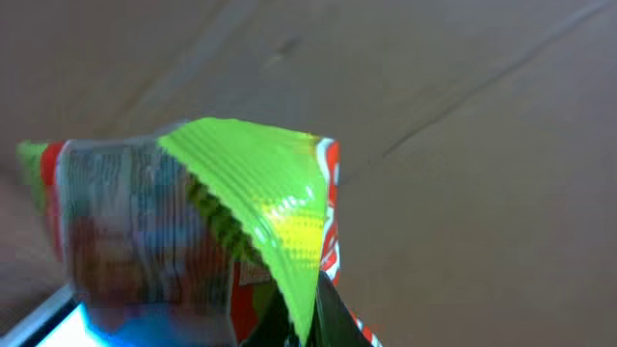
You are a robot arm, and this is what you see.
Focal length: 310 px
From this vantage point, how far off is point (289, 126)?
It's 0.221 m away.

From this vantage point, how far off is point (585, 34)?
It's 0.183 m away.

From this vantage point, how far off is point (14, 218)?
It's 0.232 m away.

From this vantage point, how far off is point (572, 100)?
It's 0.199 m away.

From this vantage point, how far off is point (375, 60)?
It's 0.197 m away.

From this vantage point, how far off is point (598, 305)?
It's 0.267 m away.

